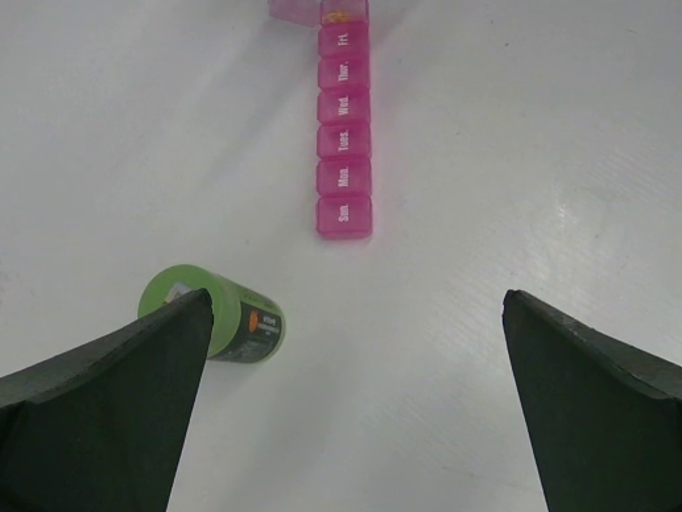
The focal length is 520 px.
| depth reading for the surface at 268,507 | 34.6 cm |
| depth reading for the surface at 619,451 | 8.1 cm |
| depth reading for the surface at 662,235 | 33.0 cm |
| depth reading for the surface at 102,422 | 9.1 cm |
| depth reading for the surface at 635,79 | 35.9 cm |
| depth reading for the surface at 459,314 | 34.7 cm |
